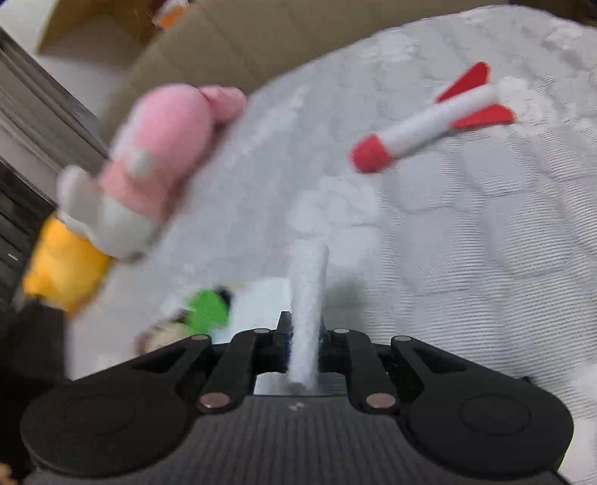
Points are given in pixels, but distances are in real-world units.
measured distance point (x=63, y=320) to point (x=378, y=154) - 99.9 cm
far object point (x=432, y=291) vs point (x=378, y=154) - point (x=378, y=154)
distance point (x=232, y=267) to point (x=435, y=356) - 26.4 cm
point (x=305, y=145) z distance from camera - 36.2 cm
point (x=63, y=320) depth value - 65.4 cm
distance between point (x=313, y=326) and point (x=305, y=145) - 29.9 cm
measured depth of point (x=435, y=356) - 7.2 cm
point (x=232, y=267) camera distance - 31.0 cm
